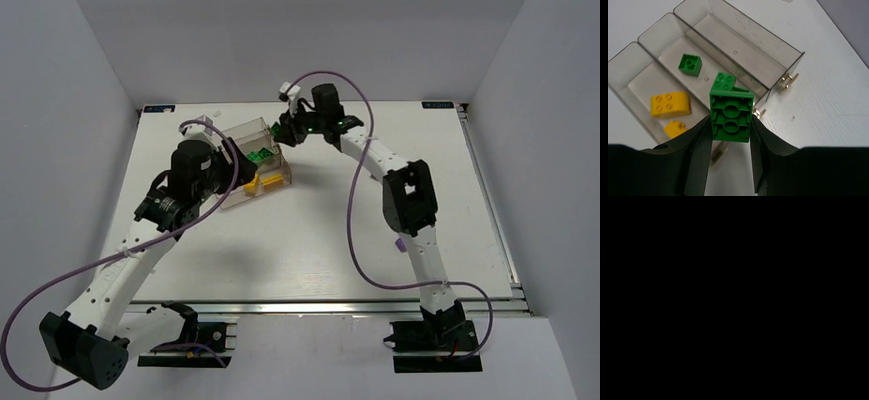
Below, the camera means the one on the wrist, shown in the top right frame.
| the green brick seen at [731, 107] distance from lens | 0.13 meters |
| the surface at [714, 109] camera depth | 0.13 meters |
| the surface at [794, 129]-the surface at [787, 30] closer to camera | the surface at [794, 129] |
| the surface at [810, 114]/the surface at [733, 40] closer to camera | the surface at [810, 114] |
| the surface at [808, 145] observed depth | 0.26 meters |
